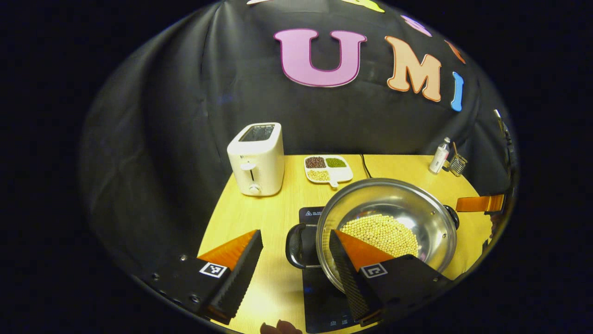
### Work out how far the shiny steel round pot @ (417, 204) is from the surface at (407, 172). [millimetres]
About 318 mm apart.

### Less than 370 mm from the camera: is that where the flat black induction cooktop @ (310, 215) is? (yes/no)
Yes

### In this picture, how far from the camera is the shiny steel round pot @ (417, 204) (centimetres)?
Roughly 23 cm from the viewpoint.

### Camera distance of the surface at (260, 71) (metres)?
Estimated at 0.38 m.

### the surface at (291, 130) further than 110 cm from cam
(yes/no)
No

